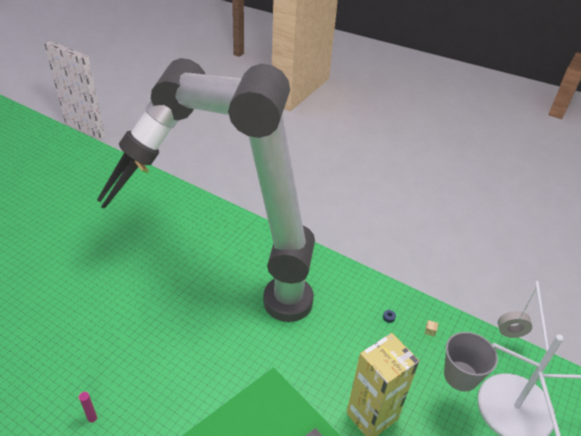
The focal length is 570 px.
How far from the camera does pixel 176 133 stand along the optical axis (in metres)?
2.878

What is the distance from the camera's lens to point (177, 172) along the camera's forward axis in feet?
8.703

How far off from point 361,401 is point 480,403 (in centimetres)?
26.1

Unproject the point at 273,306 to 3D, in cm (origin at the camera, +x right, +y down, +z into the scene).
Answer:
(-3.6, 19.1, 123.2)

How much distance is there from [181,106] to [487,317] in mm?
1511

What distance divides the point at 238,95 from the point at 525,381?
0.804 meters

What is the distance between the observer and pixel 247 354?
1.182m

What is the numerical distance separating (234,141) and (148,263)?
158.0 centimetres

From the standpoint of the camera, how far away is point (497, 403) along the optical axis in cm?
111.1

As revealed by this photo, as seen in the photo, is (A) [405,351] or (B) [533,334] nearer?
(A) [405,351]

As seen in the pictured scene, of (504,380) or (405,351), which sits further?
(504,380)

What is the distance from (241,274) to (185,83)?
0.487m

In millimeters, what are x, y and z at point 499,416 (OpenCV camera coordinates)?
(401, 380, 1092)

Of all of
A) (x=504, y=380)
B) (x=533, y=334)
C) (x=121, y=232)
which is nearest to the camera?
(x=504, y=380)

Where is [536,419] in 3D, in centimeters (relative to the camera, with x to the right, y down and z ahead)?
(47.0, 38.5, 109.2)

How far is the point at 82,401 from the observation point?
1005 millimetres

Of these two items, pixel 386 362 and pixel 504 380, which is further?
pixel 504 380

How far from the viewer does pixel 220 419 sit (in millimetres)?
1076

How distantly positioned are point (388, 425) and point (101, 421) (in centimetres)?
53.6

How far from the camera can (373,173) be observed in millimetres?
2712

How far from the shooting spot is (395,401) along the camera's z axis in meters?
1.009

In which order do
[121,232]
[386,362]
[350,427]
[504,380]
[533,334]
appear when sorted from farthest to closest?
[533,334]
[121,232]
[504,380]
[350,427]
[386,362]

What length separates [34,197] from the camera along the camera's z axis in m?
1.500
